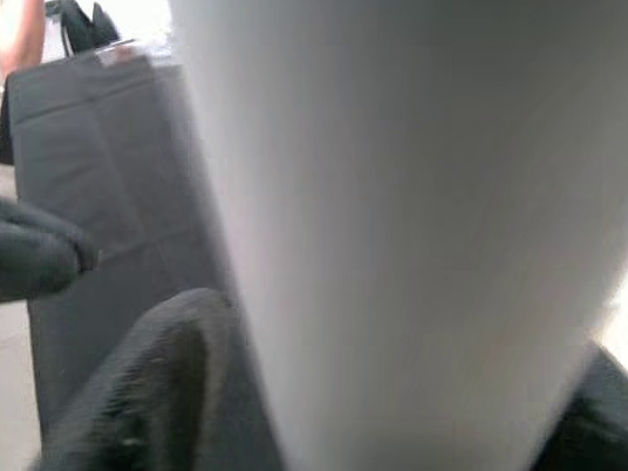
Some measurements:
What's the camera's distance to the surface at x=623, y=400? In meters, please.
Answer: 0.063m
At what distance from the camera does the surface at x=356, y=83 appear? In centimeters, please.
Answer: 4.0cm
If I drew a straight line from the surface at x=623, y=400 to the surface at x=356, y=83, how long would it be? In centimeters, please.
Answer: 5.6cm
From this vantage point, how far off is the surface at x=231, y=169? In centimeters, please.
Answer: 4.9cm
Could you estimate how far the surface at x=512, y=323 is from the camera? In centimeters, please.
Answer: 5.2cm
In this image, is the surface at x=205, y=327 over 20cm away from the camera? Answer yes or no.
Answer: no
